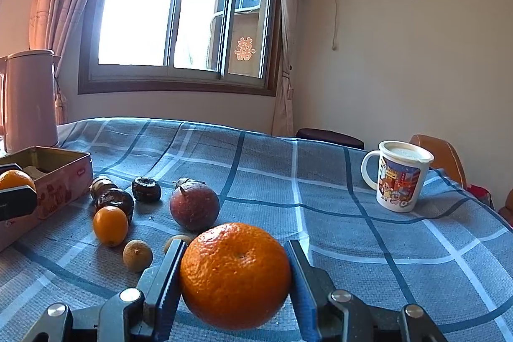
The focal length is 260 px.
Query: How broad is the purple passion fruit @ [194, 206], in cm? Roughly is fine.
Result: Probably around 5 centimeters.
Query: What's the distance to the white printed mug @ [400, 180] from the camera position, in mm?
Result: Looks like 331 millimeters.
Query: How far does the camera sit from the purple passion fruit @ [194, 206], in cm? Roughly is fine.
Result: It's about 24 centimeters away.
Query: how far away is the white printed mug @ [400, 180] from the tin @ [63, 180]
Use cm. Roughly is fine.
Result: approx 47 centimeters
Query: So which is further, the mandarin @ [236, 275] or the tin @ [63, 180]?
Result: the tin
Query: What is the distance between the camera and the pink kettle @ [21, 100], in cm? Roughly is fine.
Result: Estimated at 37 centimeters.
